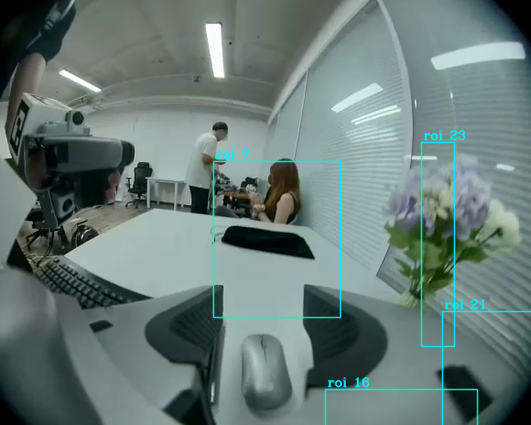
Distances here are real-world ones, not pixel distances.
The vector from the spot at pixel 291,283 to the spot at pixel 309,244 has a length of 0.3 meters.
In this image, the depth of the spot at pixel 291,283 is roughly 0.3 meters.
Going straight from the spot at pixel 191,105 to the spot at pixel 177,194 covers 2.3 meters.
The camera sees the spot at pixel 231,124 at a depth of 3.1 meters.
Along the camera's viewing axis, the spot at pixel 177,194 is 3.2 meters out.
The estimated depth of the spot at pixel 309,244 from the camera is 0.6 meters.
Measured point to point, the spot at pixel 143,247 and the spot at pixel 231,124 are 3.6 meters apart.
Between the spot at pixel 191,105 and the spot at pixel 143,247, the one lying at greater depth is the spot at pixel 191,105.
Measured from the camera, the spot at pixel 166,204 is 3.2 meters away.
